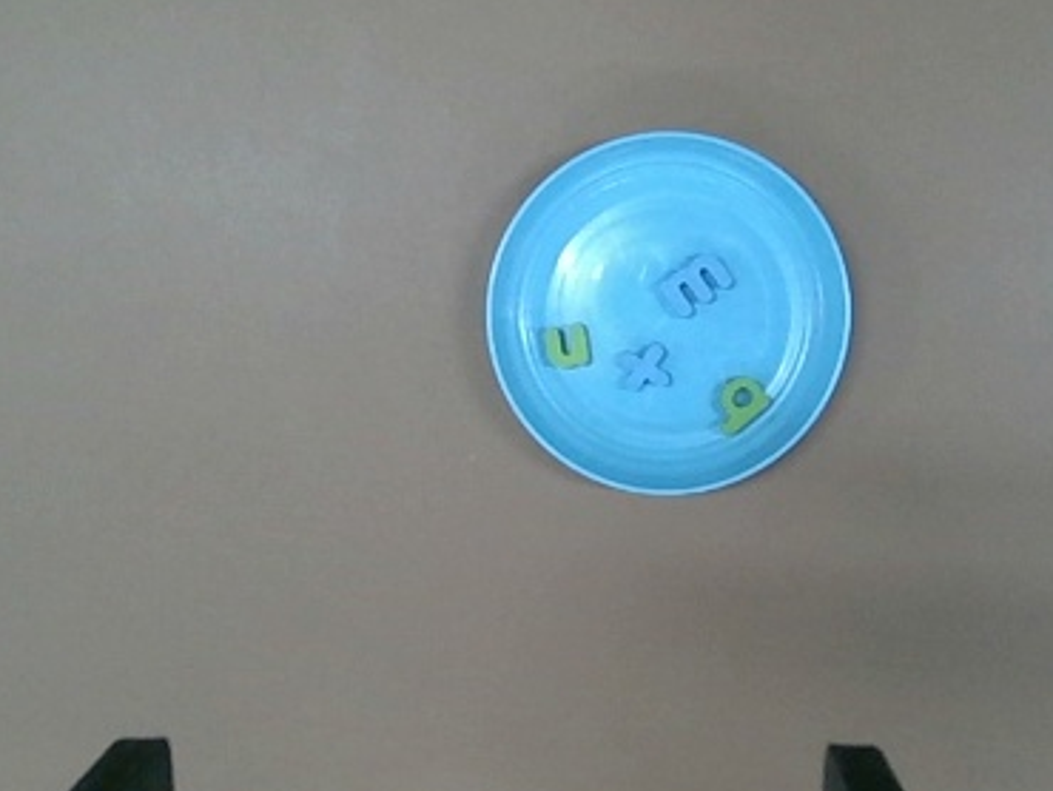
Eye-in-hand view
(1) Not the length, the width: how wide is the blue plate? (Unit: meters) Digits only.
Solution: 0.199
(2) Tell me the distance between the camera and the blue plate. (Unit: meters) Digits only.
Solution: 0.622
